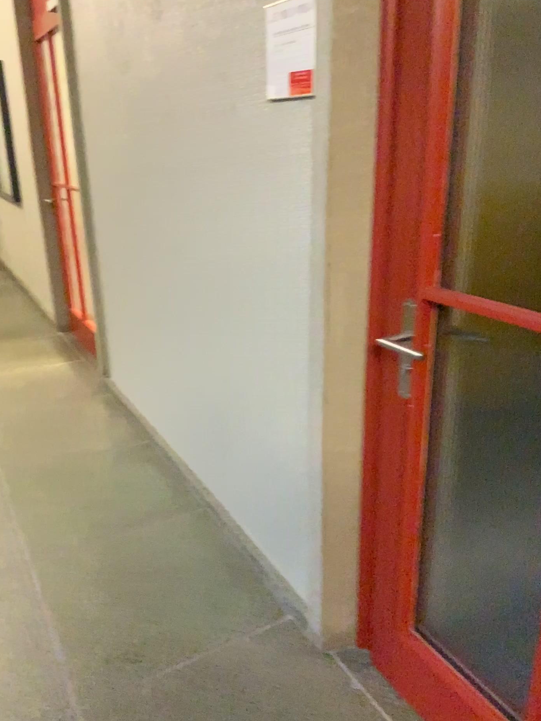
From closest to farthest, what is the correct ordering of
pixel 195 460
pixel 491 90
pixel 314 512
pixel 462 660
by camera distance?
pixel 462 660 → pixel 314 512 → pixel 491 90 → pixel 195 460

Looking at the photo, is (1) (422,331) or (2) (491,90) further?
(2) (491,90)

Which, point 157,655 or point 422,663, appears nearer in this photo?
point 422,663

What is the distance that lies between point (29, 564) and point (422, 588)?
1374 mm

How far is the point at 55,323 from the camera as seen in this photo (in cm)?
484

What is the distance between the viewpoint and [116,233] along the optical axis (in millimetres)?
3052

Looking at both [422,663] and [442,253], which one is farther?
[422,663]

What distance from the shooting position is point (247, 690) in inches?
66.3

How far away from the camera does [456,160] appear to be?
1208mm

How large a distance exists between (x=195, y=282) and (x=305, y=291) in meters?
0.78

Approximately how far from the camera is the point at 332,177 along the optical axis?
1.38 metres

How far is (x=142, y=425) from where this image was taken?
3.17 m

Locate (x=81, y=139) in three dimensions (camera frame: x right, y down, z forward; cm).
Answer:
(-102, -119, 333)

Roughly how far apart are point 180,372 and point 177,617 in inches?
39.0

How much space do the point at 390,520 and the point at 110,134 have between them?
2.21 metres

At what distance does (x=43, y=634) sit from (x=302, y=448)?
974mm

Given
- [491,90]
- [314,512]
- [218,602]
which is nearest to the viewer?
[314,512]

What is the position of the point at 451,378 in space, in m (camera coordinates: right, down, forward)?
(0.44, 0.04, 1.49)

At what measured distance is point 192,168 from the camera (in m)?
2.10

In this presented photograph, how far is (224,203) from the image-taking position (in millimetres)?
1928

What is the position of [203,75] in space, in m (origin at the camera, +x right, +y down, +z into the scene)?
(-0.21, -0.88, 1.89)

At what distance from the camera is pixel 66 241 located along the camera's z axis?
4.41m

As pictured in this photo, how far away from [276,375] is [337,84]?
83cm
